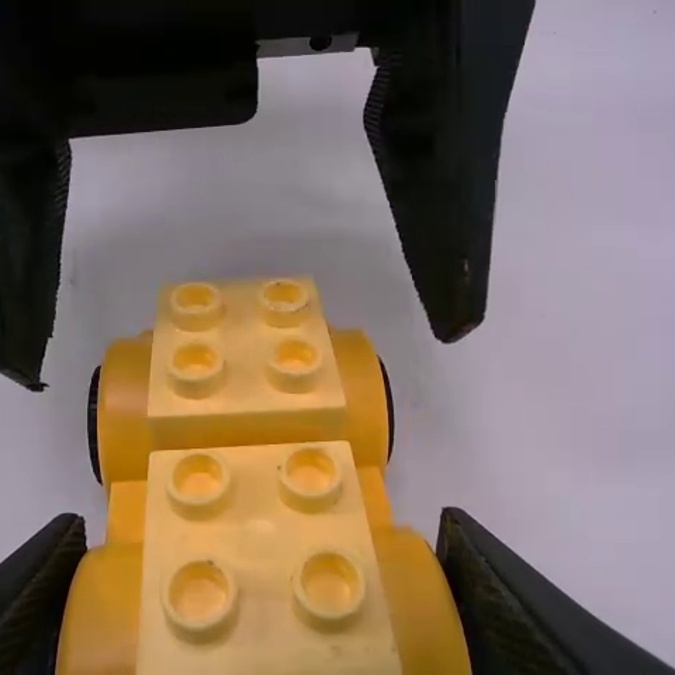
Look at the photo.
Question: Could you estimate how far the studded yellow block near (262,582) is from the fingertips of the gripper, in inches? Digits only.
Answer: 1.1

